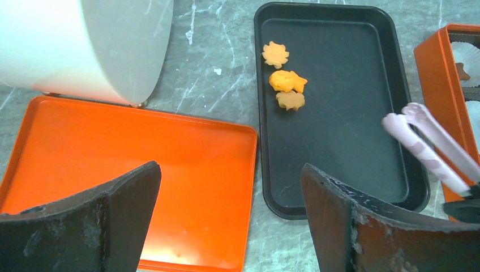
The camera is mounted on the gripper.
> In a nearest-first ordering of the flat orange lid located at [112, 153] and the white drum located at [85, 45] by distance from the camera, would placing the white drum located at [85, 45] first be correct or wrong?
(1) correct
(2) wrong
1
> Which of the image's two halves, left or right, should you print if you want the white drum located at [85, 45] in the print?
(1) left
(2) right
1
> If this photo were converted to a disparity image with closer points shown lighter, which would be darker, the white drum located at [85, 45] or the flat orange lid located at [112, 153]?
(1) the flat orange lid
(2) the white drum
1
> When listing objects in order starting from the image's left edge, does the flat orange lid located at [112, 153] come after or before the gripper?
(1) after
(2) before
2
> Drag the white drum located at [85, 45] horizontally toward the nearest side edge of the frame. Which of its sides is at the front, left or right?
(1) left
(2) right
1
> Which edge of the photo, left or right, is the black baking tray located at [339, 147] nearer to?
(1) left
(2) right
2
